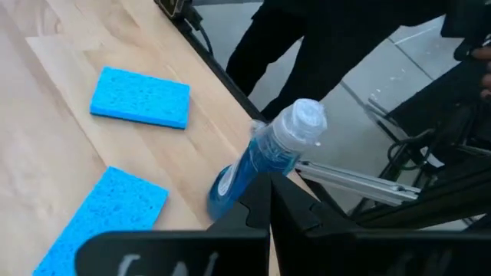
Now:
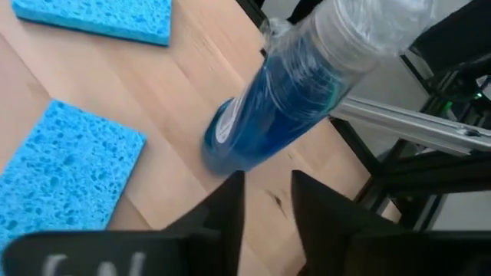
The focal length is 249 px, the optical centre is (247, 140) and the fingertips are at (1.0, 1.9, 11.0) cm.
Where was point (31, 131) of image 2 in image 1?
[94, 187]
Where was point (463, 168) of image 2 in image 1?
[398, 214]
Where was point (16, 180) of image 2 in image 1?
[83, 220]
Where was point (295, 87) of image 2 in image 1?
[265, 159]
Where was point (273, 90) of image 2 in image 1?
[253, 160]
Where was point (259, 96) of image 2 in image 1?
[246, 163]
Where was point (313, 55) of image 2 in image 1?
[273, 143]
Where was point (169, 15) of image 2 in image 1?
[187, 109]
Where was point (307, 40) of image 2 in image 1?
[269, 135]
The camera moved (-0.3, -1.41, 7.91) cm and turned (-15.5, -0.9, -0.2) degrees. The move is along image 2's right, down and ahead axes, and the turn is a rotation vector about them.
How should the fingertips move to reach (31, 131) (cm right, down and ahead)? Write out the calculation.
In image 1: (94, 187)
Lens distortion: small
Without the rotation = (94, 187) rotated by (15.5, 0.9, 0.2) degrees = (101, 118)
Parallax in x = 101 - 31 = 70 px
Pixels from centre = 101 - 247 = -146 px
Depth = (focal length × move right - pixels from centre × move ahead) / parallax = (249 × (-0.3) - (-146) × 7.91) / 70 = (-74.7 - (-1154.86)) / 70 = 1080.16 / 70 = 15.4 cm
Right of the camera = (x - centre x) × depth / focal length = (31 - 247) × 15.4 / 249 = -13.4 cm
Down from the camera = (y - centre y) × depth / focal length = (131 - 140) × 15.4 / 249 = -0.6 cm
Offset = (right, down, depth) - fingertips = (-13.4, -0.6, 15.4) - (1.0, 1.9, 11.0) = (-14.4, -2.5, 4.4) cm
Is that point where the fingertips would close? no
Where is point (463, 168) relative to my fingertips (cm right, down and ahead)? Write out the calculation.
In image 1: (398, 214)
Lens distortion: small
Without the rotation = (398, 214) rotated by (15.5, 0.9, 0.2) degrees = (397, 145)
Parallax in x = 397 - 463 = -66 px
Pixels from centre = 397 - 247 = 150 px
Depth = (focal length × move right - pixels from centre × move ahead) / parallax = (249 × (-0.3) - 150 × 7.91) / (-66) = (-74.7 - 1186.5) / (-66) = -1261.2 / (-66) = 19.1 cm
Right of the camera ≈ 16.8 cm
Down from the camera ≈ 2.2 cm
Offset = (right, down, depth) - fingertips = (16.8, 2.2, 19.1) - (1.0, 1.9, 11.0) = (15.8, 0.3, 8.1) cm
Is that point where the fingertips would close? no
